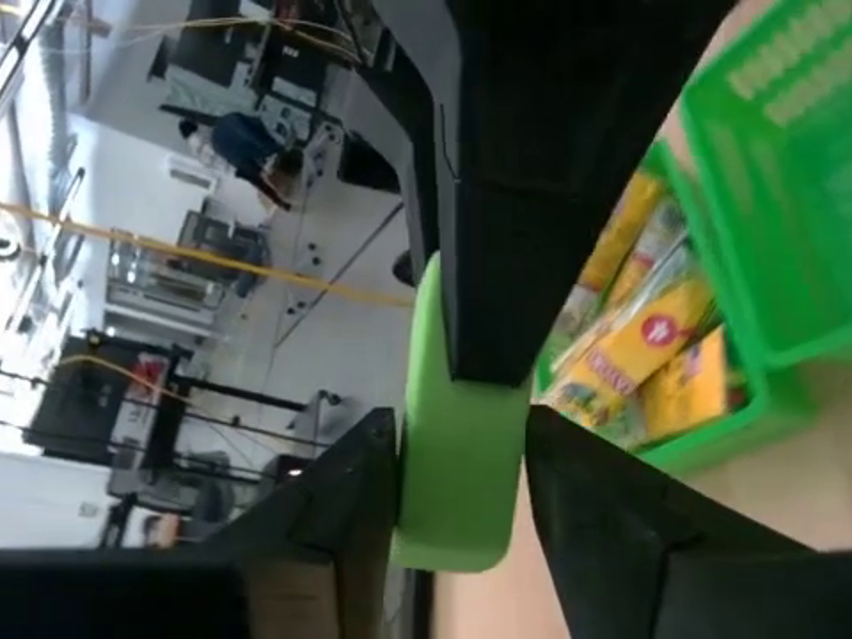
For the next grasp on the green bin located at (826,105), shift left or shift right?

right

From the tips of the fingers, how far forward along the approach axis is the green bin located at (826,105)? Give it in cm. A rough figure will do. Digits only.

18

